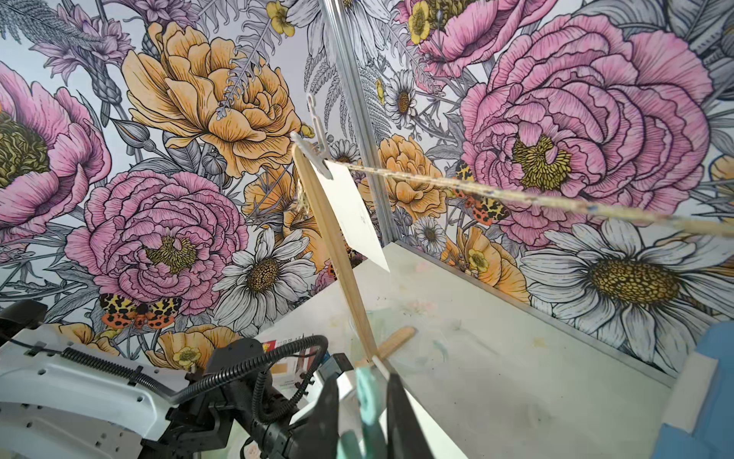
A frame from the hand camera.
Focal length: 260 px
**Question:** When you look at this photo, can you tell me which of the two, the spot at pixel (133, 298) or the spot at pixel (556, 15), is positioned farther away from the camera that took it?
[1] the spot at pixel (133, 298)
[2] the spot at pixel (556, 15)
**Answer:** [1] the spot at pixel (133, 298)

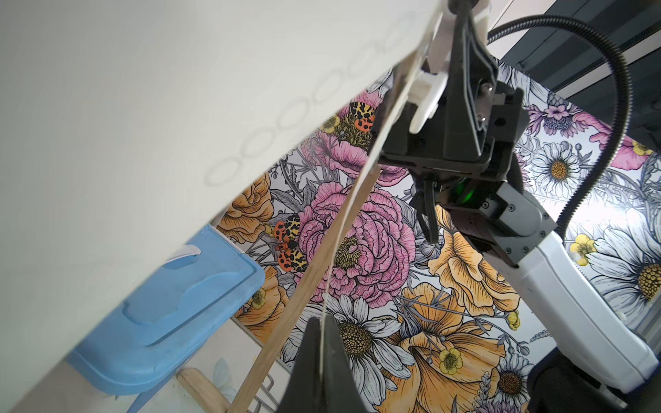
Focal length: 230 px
**Question:** When you look at this photo, can you tell me which of the two, the spot at pixel (320, 236) or the spot at pixel (538, 221), is positioned farther away from the camera that took it?
[1] the spot at pixel (538, 221)
[2] the spot at pixel (320, 236)
**Answer:** [2] the spot at pixel (320, 236)

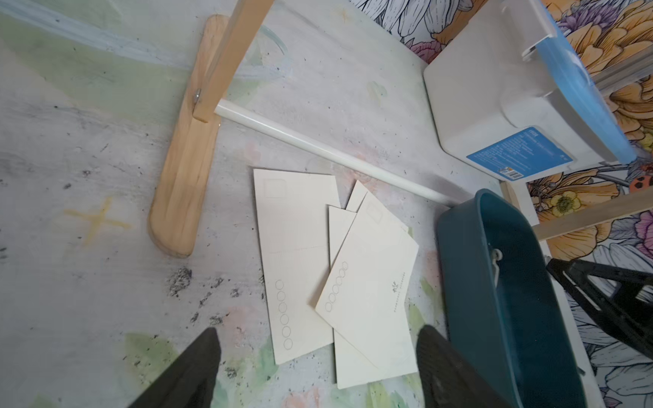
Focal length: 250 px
**Question:** When you look at this photo, can you tell me which of the two, the spot at pixel (146, 149) or the spot at pixel (383, 382), is positioned farther away from the camera that took it?
[1] the spot at pixel (383, 382)
[2] the spot at pixel (146, 149)
**Answer:** [1] the spot at pixel (383, 382)

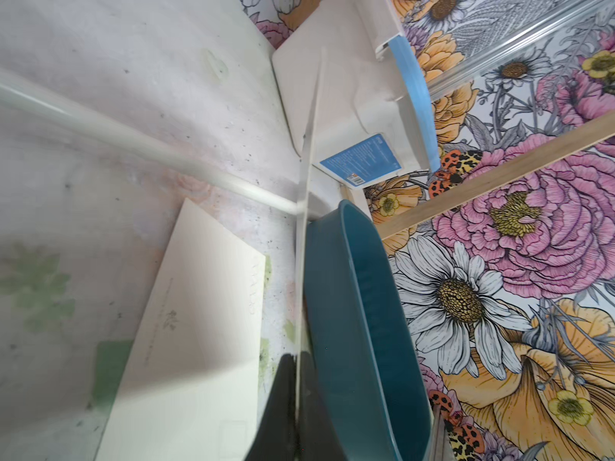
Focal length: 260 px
**Question:** When you look at this photo, can you tell me which of the two, the spot at pixel (384, 85) or the spot at pixel (414, 236), is positioned farther away from the camera that took it?
[1] the spot at pixel (384, 85)
[2] the spot at pixel (414, 236)
**Answer:** [2] the spot at pixel (414, 236)

